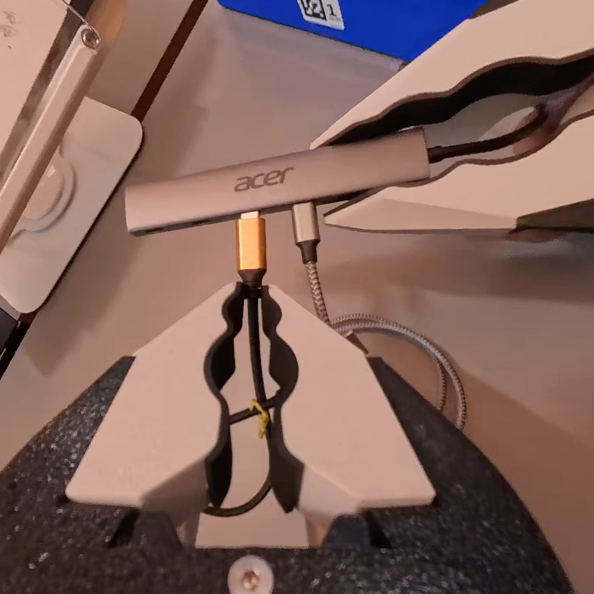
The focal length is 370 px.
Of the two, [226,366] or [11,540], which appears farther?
[226,366]

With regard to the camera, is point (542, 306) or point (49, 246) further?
point (49, 246)

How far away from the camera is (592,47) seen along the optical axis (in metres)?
0.131

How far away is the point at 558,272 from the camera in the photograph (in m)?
0.238

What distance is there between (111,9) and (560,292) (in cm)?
35.9

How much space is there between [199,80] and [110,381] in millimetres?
362

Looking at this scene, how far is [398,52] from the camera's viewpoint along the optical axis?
0.301m

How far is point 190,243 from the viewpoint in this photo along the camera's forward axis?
1.034ft

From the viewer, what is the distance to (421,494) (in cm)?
6.6

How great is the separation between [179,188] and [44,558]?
133 mm

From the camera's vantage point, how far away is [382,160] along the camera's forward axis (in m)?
0.147

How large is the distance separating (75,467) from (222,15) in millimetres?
436

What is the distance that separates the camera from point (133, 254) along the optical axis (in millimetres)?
329

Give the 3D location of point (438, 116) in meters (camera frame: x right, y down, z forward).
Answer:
(0.050, -0.066, 0.151)

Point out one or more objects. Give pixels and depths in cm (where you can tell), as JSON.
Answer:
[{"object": "silver plug", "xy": [305, 224], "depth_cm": 15.0}, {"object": "table", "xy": [507, 361], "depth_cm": 23.0}, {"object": "grey braided cable", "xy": [387, 325]}]

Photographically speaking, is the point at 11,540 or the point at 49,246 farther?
the point at 49,246

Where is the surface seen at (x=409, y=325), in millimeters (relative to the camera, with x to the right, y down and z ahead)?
(69, 20, 250)

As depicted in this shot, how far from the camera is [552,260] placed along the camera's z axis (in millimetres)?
241
